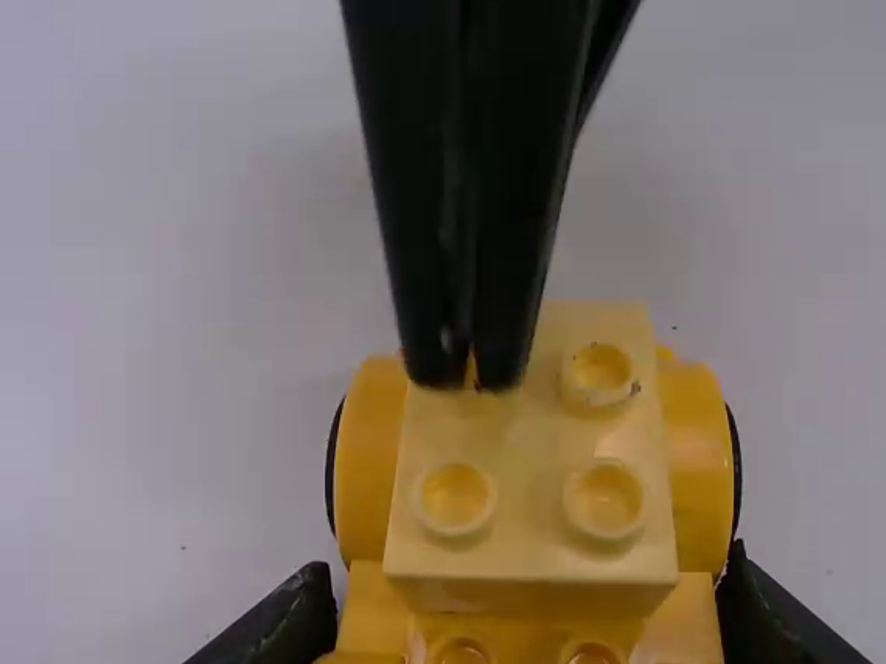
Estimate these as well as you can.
The breadth of the yellow block at (x=530, y=506) is about 3.2 centimeters.
